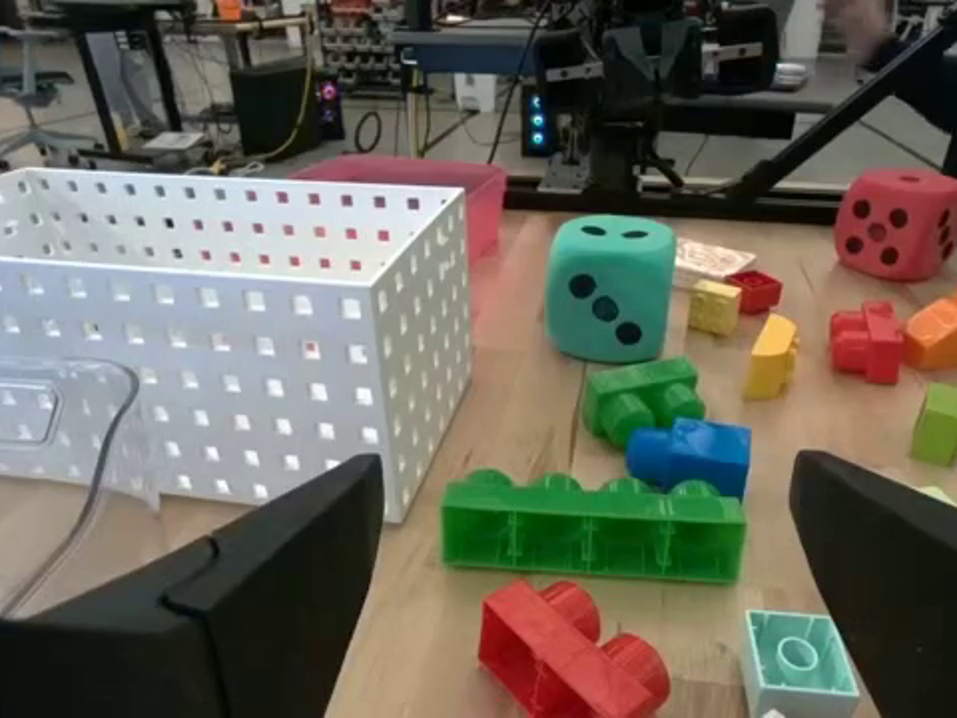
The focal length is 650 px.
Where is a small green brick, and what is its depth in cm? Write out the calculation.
Location: (948, 411)
Edge pixels: (930, 461), (956, 388)
Size in pixels = √((956 - 930)² + (461 - 388)²) = 77 px
True size ≈ 4.2 cm
Distance = focal length · true size / size in pixels = 650 · 4.2 / 77 = 35.5 cm
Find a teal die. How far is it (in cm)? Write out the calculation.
Location: (611, 268)
Edge pixels: (546, 281), (669, 295)
Size in pixels = √((669 - 546)² + (295 - 281)²) = 124 px
True size ≈ 7.9 cm
Distance = focal length · true size / size in pixels = 650 · 7.9 / 124 = 41.4 cm
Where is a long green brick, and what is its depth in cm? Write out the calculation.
Location: (629, 531)
Edge pixels: (441, 516), (745, 534)
Size in pixels = √((745 - 441)² + (534 - 516)²) = 305 px
True size ≈ 12.6 cm
Distance = focal length · true size / size in pixels = 650 · 12.6 / 305 = 26.9 cm
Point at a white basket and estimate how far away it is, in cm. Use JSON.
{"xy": [270, 290], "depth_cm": 24.4}
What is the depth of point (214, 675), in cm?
6.1
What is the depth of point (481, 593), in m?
0.272
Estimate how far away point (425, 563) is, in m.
0.286
